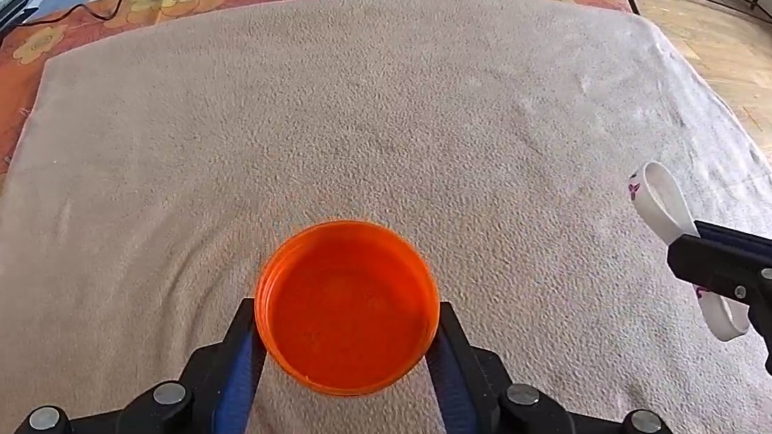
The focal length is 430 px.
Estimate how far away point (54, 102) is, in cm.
27.2
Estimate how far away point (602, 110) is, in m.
0.280
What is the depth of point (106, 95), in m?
0.272
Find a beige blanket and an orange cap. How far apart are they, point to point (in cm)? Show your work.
Beige blanket: at (483, 125), depth ≈ 26.1 cm
Orange cap: at (347, 299), depth ≈ 11.3 cm
Difference in the image plane ≈ 11.5 cm
Depth difference = 26.1 - 11.3 = 14.8 cm
Total distance = sqrt(difference in the image plane^2 + depth difference^2) = sqrt(11.5^2 + 14.8^2) = 18.7 cm
